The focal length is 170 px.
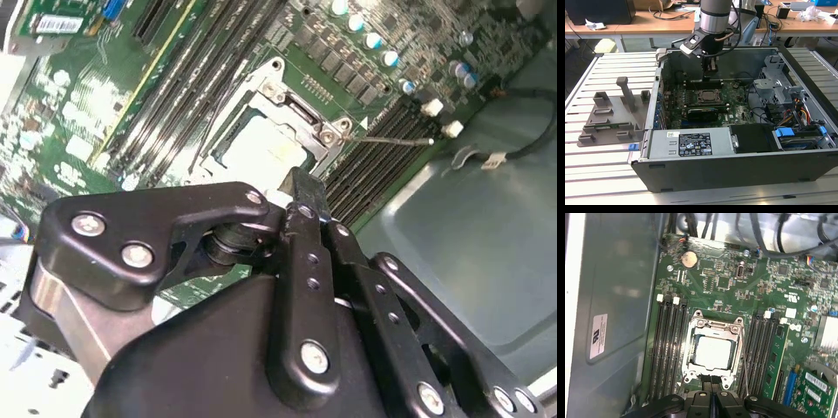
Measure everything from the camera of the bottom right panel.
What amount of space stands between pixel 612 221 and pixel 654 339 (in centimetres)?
15.1

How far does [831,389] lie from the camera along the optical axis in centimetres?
16.8

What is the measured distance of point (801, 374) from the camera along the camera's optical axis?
0.706ft

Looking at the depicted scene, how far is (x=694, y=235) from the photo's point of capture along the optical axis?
0.749 feet

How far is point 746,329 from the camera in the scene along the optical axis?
0.756 ft

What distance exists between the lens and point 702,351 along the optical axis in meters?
0.23

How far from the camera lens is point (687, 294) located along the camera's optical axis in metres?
0.23

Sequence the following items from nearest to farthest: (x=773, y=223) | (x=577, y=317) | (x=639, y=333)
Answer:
(x=577, y=317), (x=639, y=333), (x=773, y=223)

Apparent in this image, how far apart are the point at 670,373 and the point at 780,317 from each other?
0.17m

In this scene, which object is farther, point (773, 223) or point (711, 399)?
point (773, 223)

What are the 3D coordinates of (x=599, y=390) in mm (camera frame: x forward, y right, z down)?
(134, -81, 58)

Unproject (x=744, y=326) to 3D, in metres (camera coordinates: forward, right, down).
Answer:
(0.230, 0.059, 0.012)

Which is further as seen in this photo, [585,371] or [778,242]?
[778,242]

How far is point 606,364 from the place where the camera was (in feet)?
0.46

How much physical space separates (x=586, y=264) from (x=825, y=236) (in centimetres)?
25.2

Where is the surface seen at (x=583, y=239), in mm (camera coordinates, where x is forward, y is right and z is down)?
(83, -58, -39)

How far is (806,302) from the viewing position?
0.742 ft

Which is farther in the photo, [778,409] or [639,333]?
[639,333]

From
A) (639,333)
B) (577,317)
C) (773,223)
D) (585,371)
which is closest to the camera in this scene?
(577,317)

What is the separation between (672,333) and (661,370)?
0.180ft

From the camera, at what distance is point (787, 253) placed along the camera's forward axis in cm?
21.2

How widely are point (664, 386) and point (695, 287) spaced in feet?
0.48

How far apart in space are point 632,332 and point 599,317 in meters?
0.07
